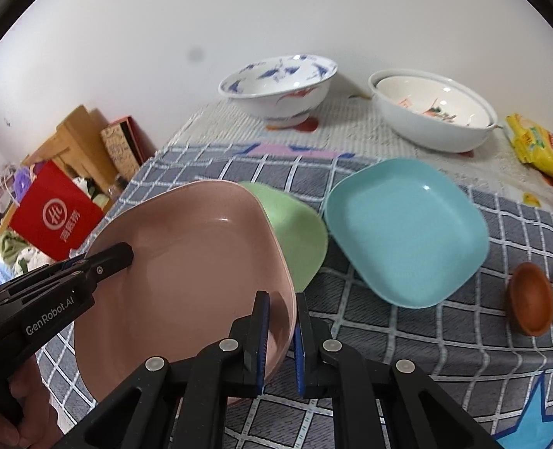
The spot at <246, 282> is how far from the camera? approx. 135 millimeters
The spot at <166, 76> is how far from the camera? approx. 448 millimeters
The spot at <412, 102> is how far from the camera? approx. 313 millimeters
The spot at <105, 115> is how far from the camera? approx. 581 millimeters
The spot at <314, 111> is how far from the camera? approx. 369 millimeters
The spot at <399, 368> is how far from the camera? approx. 58 millimeters
